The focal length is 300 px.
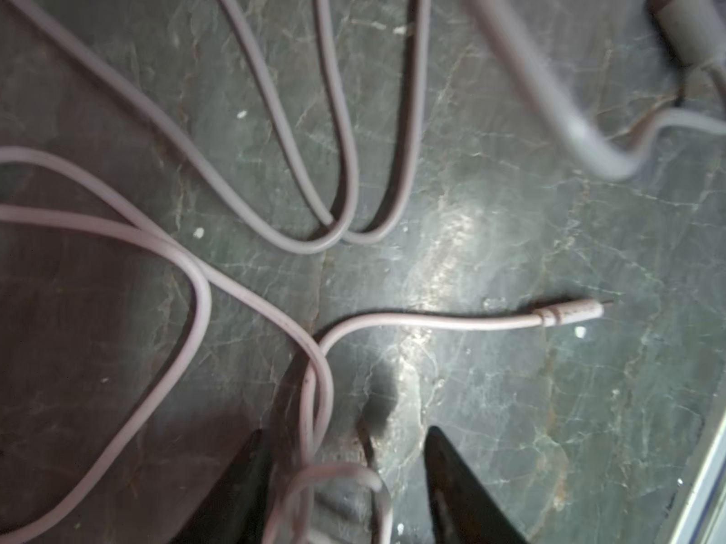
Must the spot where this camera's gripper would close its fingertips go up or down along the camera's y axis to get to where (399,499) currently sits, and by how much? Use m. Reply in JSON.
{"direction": "down", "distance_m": 0.032}

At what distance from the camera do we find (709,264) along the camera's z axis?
5.45 inches

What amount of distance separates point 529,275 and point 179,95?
136 mm

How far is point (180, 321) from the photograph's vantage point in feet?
0.321

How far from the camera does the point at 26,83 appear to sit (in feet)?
0.275

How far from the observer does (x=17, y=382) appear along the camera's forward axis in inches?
3.52

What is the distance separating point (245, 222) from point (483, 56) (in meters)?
0.100

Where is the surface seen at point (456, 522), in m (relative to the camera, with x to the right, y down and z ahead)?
(0.021, 0.053, 0.071)

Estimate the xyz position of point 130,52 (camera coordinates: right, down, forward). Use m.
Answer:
(-0.071, -0.063, 0.089)

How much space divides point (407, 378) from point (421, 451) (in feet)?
0.092

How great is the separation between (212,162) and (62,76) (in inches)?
1.85

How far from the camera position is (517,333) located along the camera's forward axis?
0.123m

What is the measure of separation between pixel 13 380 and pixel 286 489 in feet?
0.303

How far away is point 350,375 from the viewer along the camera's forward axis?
0.364 ft

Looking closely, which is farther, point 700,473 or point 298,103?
point 700,473

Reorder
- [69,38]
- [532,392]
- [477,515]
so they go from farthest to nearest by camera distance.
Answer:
[532,392]
[69,38]
[477,515]

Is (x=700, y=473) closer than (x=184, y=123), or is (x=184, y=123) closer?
(x=184, y=123)

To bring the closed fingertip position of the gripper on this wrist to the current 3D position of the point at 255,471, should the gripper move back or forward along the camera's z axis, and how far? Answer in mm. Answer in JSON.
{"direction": "back", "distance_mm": 18}

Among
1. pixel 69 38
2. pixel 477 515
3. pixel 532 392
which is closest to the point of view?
pixel 477 515

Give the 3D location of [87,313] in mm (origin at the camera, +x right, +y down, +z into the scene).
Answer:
(-87, 12, 92)

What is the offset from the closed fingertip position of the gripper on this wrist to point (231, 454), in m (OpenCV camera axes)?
(-0.041, 0.010, 0.009)

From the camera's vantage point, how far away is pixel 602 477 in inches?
5.38

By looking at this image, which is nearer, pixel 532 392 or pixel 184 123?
pixel 184 123

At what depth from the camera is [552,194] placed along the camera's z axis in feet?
0.397

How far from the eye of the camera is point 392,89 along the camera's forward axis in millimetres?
106

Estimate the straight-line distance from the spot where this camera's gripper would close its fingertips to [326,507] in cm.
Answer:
3.7

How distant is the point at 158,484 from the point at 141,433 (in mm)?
18
